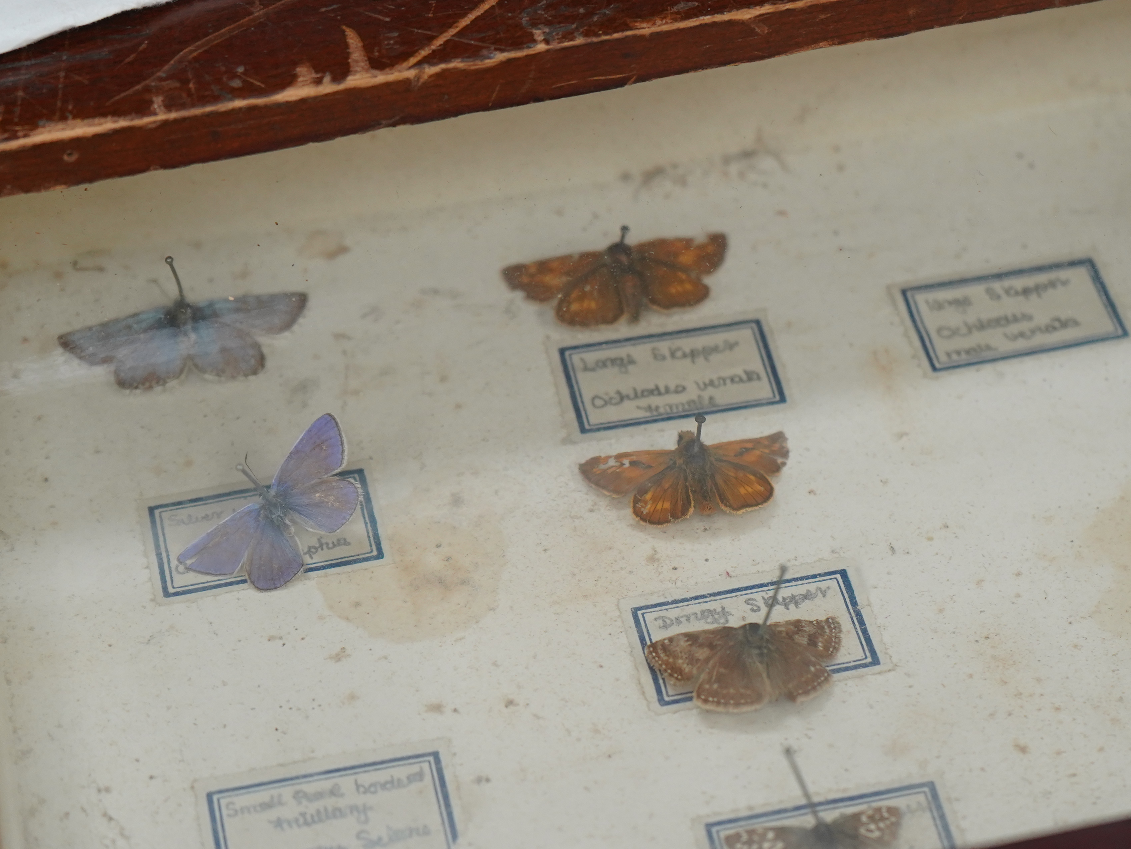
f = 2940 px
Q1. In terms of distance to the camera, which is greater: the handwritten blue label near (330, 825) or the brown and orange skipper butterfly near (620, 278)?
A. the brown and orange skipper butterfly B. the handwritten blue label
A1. A

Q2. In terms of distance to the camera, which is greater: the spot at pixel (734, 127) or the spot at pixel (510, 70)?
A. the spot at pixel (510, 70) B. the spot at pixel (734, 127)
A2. B

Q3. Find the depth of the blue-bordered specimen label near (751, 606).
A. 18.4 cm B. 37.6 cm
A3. B

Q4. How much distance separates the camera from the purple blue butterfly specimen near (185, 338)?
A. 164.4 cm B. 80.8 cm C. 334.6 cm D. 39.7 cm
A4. D

